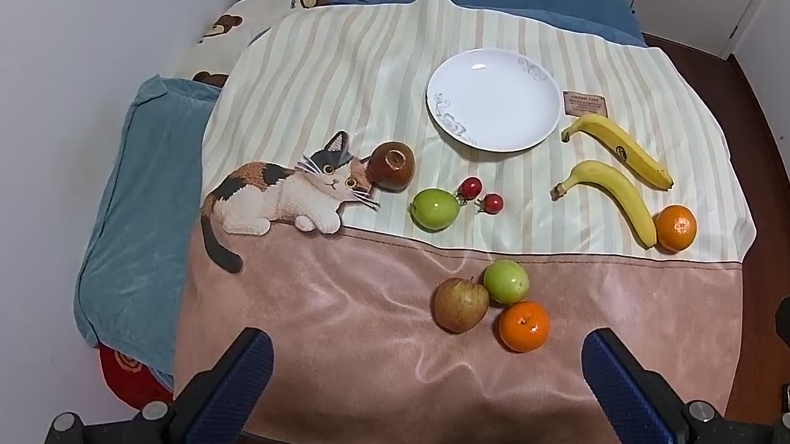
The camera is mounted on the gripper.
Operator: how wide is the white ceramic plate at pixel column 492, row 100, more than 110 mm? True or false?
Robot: true
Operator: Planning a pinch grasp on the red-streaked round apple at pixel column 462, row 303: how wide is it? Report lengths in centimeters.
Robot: roughly 5.2 cm
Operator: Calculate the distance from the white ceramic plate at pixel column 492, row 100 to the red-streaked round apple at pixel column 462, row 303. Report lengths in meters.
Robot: roughly 0.291 m
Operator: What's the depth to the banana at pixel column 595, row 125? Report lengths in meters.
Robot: roughly 0.445 m
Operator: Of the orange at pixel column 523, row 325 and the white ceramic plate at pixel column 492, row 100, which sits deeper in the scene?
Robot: the white ceramic plate
